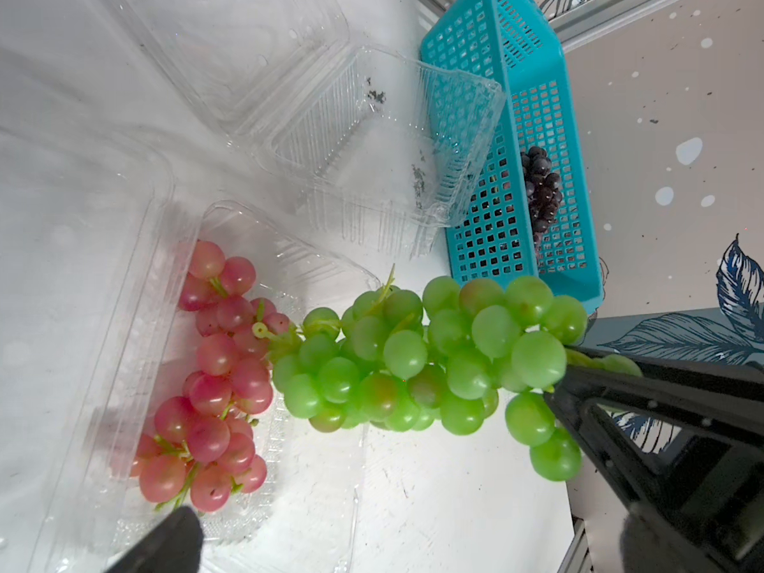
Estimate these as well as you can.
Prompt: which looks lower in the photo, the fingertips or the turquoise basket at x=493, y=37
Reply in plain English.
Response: The fingertips are lower in the photo.

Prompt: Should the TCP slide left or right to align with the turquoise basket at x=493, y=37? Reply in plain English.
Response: Right, no doubt.

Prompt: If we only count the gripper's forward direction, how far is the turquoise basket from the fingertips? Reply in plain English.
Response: 15.7 inches or so.

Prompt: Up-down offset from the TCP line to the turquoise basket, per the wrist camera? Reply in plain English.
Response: Go 3.8 inches up.

